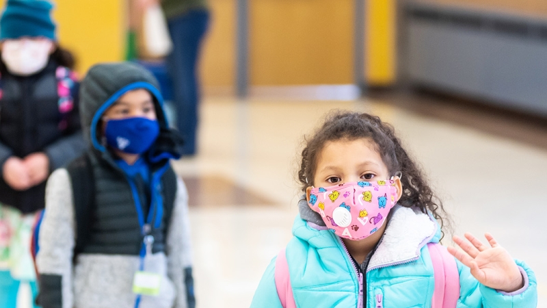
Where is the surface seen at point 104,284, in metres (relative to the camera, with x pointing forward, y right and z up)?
(5.20, -0.52, -0.40)

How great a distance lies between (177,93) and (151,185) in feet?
33.4

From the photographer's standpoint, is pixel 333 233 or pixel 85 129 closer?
pixel 333 233

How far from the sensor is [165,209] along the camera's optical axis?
17.7ft

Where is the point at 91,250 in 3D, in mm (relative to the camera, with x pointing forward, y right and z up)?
(5215, -567, -301)

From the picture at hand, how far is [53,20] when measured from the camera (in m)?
7.03

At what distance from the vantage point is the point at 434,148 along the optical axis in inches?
647

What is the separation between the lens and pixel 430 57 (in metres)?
23.6

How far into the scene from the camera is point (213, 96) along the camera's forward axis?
2433 cm

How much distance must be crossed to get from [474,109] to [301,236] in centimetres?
1819

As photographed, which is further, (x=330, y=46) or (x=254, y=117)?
(x=330, y=46)

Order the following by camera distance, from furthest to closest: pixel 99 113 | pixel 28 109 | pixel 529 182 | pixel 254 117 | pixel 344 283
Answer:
pixel 254 117
pixel 529 182
pixel 28 109
pixel 99 113
pixel 344 283

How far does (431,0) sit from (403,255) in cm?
2010

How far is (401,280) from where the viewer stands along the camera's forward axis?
363 cm

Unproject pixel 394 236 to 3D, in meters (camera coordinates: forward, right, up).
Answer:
(3.73, 0.27, -0.18)

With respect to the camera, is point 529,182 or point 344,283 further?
point 529,182

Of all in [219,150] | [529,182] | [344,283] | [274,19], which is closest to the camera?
[344,283]

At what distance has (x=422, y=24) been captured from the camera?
2409 cm

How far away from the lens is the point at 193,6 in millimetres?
14914

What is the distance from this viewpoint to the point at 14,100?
21.4 ft

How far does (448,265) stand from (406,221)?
0.14 m

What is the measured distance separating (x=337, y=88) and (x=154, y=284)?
20600 millimetres

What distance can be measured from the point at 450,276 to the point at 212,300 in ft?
14.9
